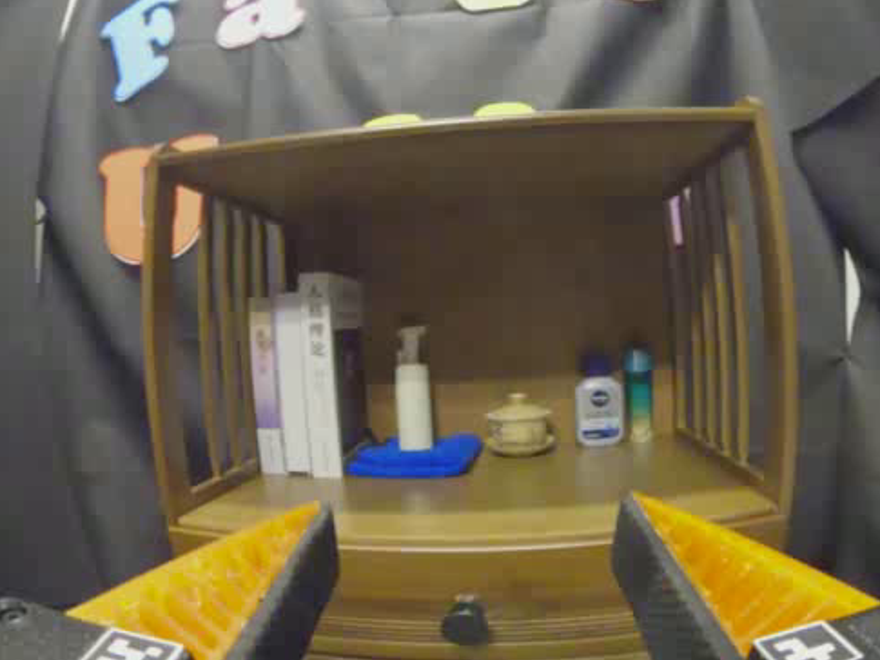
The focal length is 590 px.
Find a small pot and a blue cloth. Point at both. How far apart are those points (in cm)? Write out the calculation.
Small pot: at (519, 419), depth ≈ 70.0 cm
Blue cloth: at (381, 461), depth ≈ 63.7 cm
Difference in the image plane ≈ 16.7 cm
Depth difference = 70.0 - 63.7 = 6.3 cm
Total distance = √(difference in the image plane² + depth difference²) = √(16.7² + 6.3²) = 17.8 cm
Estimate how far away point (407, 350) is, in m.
0.767
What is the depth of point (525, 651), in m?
0.384
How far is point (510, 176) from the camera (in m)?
0.629
